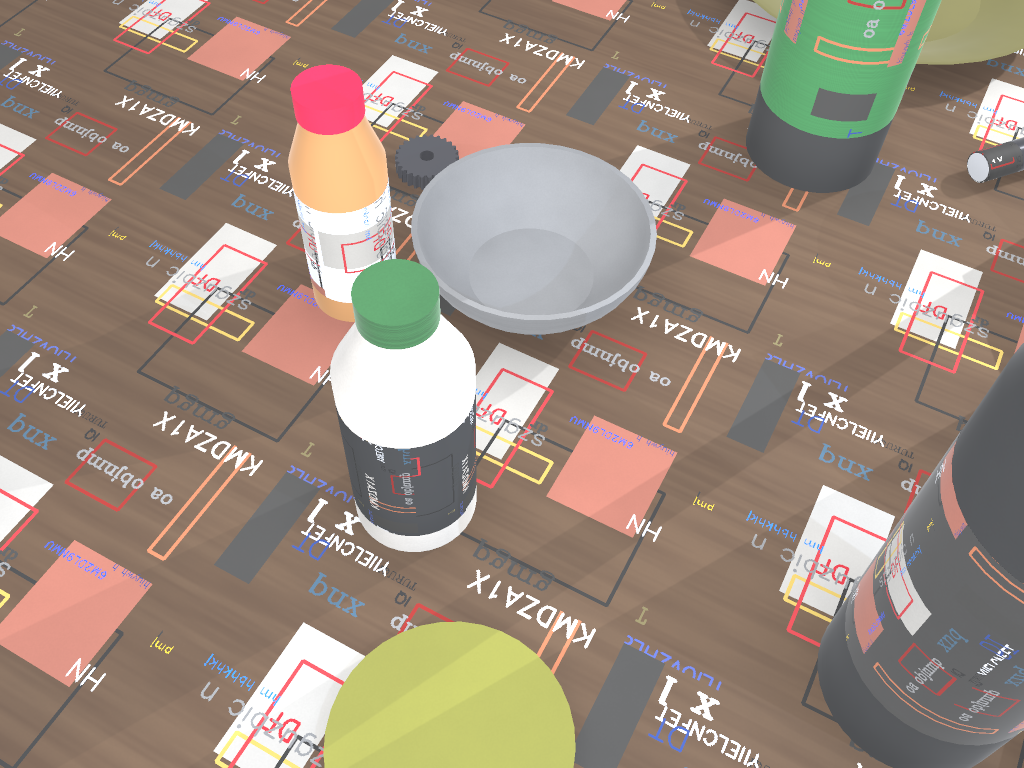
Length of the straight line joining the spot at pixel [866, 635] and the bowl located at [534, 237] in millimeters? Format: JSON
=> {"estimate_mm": 277}
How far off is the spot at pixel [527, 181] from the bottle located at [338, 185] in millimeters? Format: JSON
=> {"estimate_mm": 138}
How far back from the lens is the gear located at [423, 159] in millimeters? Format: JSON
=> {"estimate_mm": 593}
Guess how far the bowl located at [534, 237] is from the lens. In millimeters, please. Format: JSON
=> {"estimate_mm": 557}
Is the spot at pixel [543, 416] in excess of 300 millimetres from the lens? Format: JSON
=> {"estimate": true}
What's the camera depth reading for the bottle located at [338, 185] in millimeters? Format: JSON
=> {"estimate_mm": 451}
